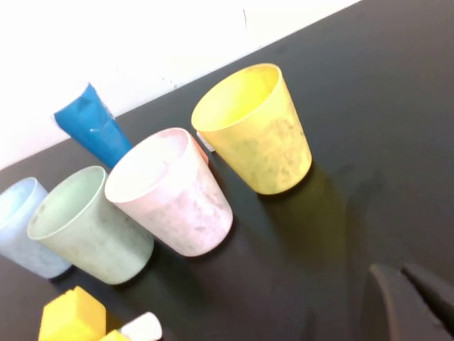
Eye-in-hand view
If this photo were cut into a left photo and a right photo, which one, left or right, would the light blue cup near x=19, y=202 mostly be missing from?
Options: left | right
right

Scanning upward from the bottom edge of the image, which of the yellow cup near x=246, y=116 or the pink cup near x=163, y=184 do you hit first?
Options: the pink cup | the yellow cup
the pink cup

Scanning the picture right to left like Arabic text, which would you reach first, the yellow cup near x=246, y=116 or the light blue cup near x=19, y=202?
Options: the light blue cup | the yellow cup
the yellow cup

